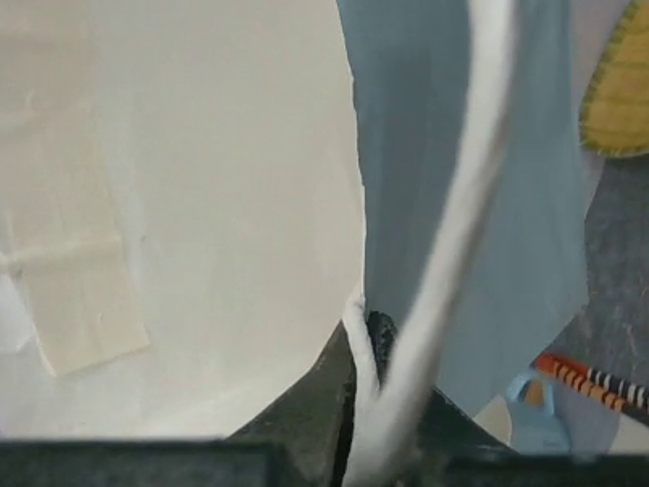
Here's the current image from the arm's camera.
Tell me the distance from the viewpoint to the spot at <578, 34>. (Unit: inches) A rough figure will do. Approx. 29 in.
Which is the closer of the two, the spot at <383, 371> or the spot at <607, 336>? The spot at <383, 371>.
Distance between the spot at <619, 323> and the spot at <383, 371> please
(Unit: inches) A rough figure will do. Approx. 25 in.
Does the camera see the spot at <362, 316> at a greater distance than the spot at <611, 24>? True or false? False.
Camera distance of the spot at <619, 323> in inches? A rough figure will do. Approx. 26 in.
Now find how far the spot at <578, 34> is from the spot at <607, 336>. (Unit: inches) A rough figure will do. Approx. 14 in.
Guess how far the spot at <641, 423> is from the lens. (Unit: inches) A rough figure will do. Approx. 23 in.
